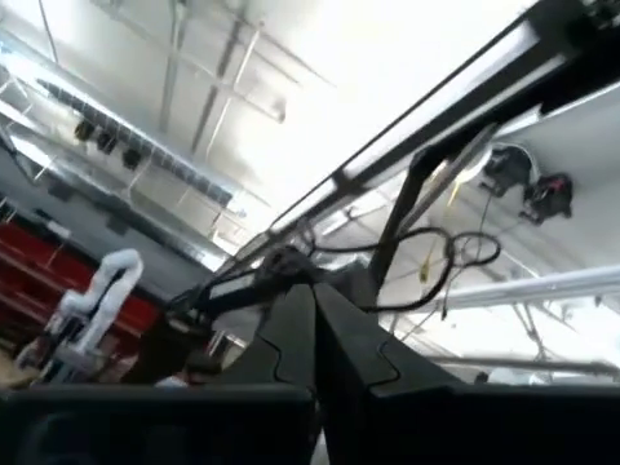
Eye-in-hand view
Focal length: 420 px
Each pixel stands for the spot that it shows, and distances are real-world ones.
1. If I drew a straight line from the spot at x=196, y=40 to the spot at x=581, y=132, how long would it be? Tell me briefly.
Just about 2.34 m.
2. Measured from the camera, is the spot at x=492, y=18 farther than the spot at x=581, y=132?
no
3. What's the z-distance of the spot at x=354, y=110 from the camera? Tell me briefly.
2.64 m or so.
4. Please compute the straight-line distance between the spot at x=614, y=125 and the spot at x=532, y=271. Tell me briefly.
About 1.46 m apart.
